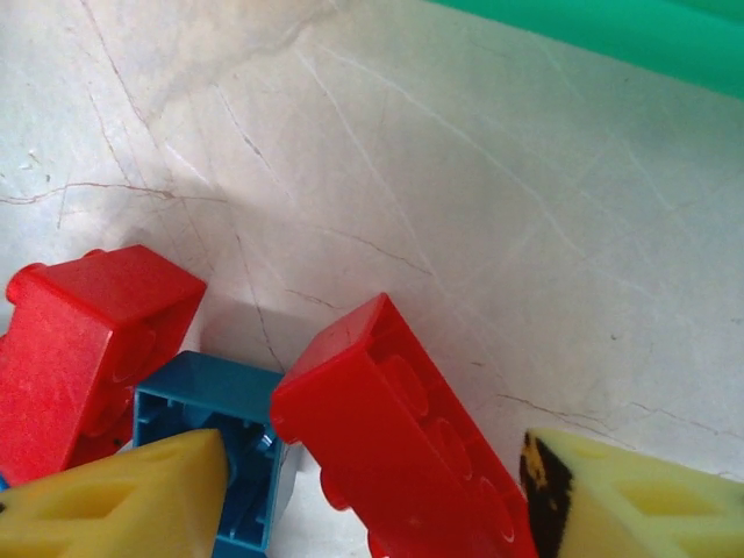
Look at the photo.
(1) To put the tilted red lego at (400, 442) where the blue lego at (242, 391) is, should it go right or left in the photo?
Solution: left
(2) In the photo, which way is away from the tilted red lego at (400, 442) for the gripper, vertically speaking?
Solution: down
